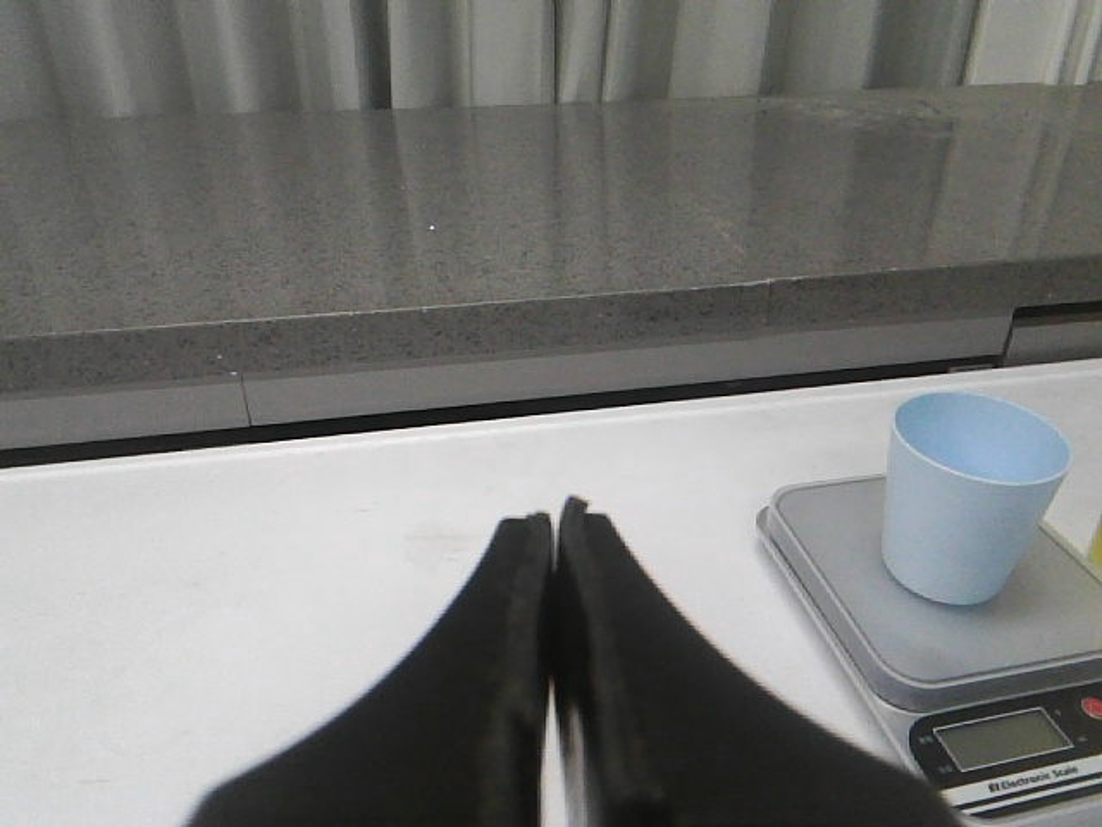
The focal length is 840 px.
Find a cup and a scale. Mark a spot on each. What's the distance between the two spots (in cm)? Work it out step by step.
Cup: pixel (977, 498), depth ≈ 36.5 cm
Scale: pixel (985, 693), depth ≈ 37.4 cm
Offset across the image ≈ 8.7 cm
Depth offset = 37.4 - 36.5 = 0.9 cm
Distance = sqrt(offset across the image^2 + depth offset^2) = sqrt(8.7^2 + 0.9^2) = 8.7 cm
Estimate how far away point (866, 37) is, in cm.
119.3
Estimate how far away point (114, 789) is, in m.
0.365
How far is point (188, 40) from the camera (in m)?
1.060
